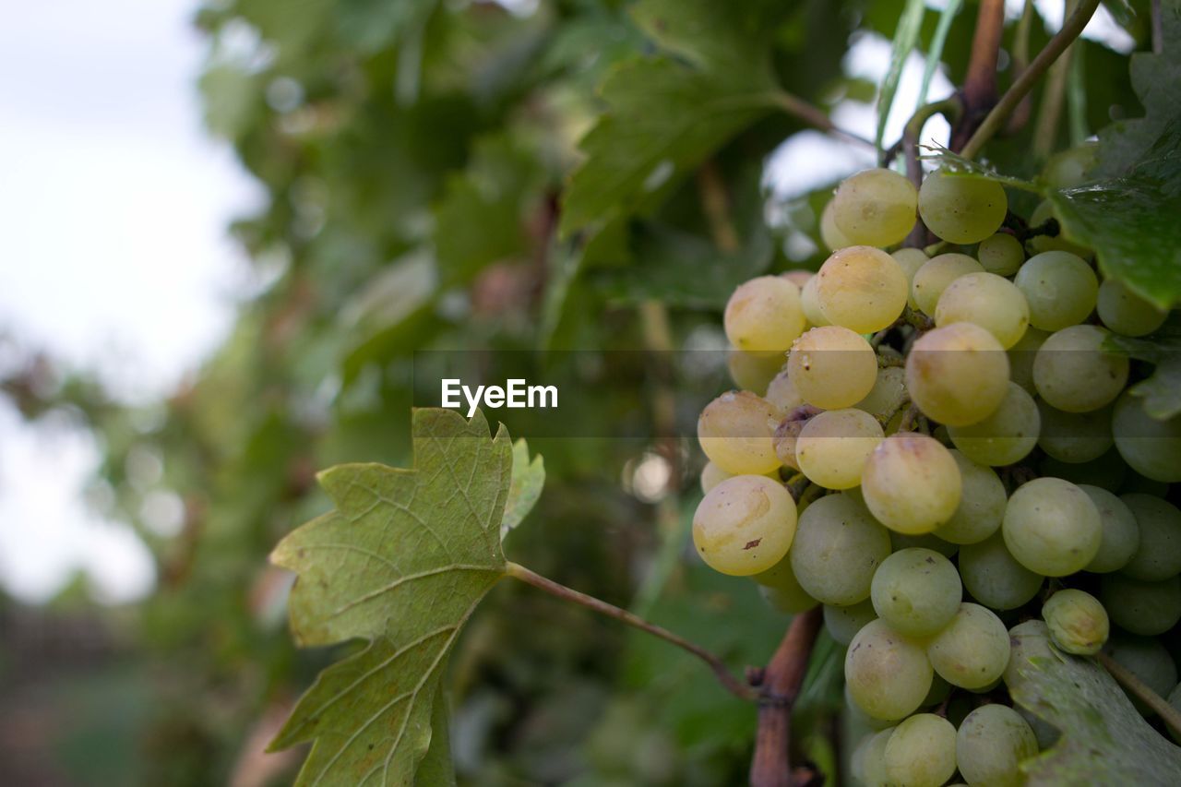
Distance of the grape stem @ (638,624) relative to the single grape @ (838,551), in inches? -> A string stretched from the single grape @ (838,551) to the grape stem @ (638,624) would measure 1.6 inches.
What's the distance to the grape leaf @ (392,597) from the camera position, in inches? -> The depth of the grape leaf @ (392,597) is 7.7 inches.
How far is the single grape @ (838,551) from me, looking through this camera, in inches? -> Seen from the camera, the single grape @ (838,551) lies at a depth of 7.3 inches.
What distance is the grape stem @ (638,624) from the camera at, in inches? -> The grape stem @ (638,624) has a depth from the camera of 8.3 inches.
Tell me how far into the scene the green grape @ (745,525) sits, measured from the camera. Use inches. -> Measured from the camera, the green grape @ (745,525) is 7.4 inches away.
